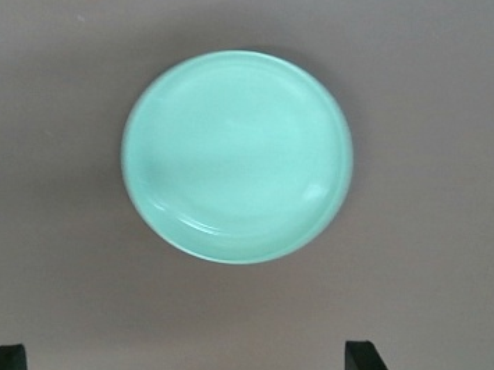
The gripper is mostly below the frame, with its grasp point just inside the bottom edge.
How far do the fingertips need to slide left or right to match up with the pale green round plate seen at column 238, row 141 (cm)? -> right 3 centimeters
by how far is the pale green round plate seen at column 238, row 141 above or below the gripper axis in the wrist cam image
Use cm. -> up 4 centimeters
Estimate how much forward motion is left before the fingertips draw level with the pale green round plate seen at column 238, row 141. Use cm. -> 33 centimeters
